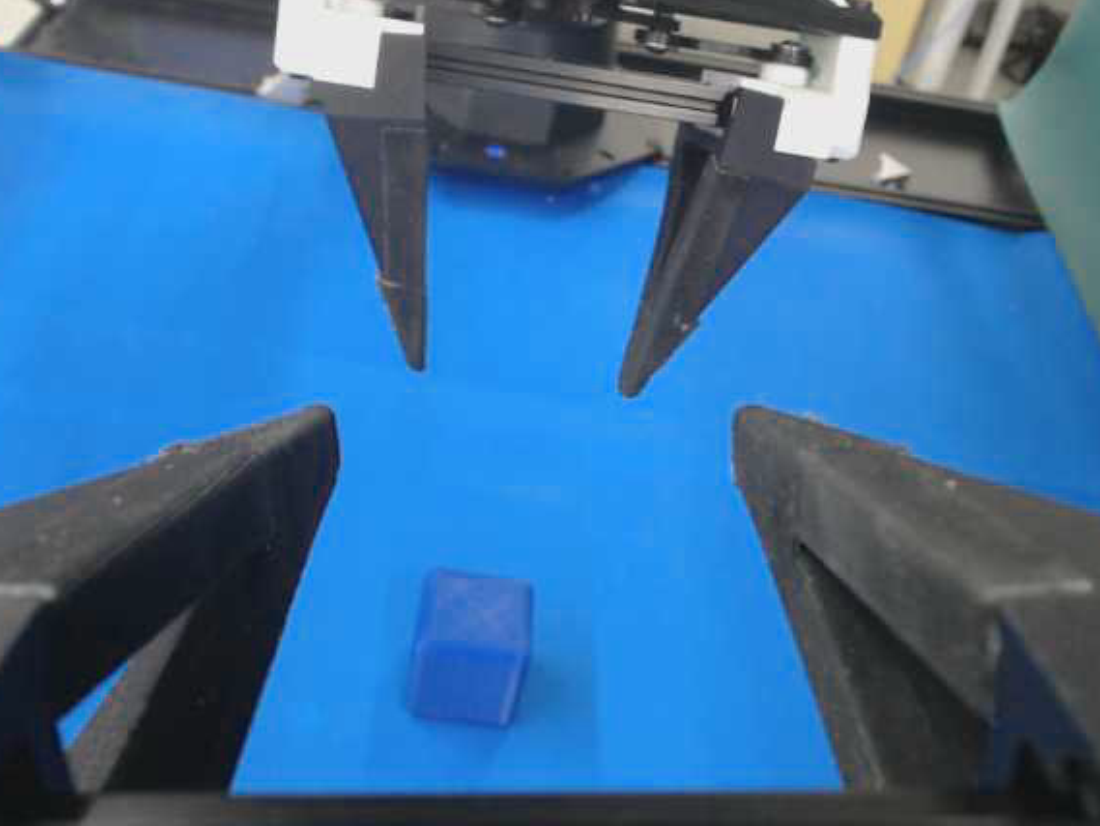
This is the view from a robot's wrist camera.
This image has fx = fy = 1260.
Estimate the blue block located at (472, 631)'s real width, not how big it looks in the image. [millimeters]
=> 40 millimeters
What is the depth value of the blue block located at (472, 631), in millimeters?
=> 430 millimeters
